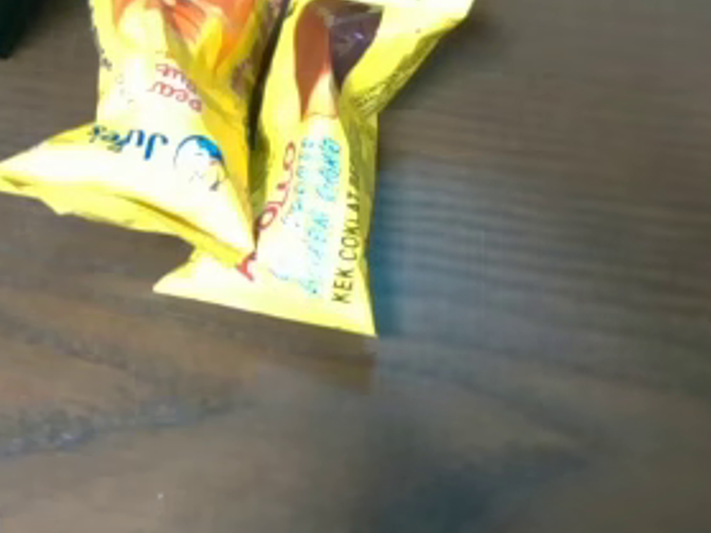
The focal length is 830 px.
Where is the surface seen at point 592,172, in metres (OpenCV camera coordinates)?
(0.066, -0.026, 0.228)

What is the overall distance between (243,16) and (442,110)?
6.3 cm

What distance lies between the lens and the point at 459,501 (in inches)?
7.41

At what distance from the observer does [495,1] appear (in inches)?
10.11

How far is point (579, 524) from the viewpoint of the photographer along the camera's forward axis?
186 millimetres

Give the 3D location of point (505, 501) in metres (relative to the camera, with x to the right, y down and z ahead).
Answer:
(0.034, 0.052, 0.188)

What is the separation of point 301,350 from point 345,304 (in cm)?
1.8

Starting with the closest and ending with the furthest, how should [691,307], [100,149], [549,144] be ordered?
[100,149]
[691,307]
[549,144]

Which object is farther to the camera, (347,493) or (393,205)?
(393,205)

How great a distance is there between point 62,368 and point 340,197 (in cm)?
7.8

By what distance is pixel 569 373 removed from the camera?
20.2 cm

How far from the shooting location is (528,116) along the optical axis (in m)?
0.236

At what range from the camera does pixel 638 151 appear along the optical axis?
23.1 centimetres

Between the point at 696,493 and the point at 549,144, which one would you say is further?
the point at 549,144

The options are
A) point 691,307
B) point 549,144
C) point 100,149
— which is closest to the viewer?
point 100,149

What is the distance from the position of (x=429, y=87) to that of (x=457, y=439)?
0.103 m

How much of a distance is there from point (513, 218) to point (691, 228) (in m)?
0.048

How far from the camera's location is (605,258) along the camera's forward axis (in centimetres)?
21.6

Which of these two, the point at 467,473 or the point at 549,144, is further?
the point at 549,144

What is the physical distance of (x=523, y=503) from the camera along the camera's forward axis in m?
0.188

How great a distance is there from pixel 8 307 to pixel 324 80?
3.79 inches

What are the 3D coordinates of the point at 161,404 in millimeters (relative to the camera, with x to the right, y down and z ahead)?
(-45, 32, 197)

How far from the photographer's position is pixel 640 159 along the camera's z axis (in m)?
0.231
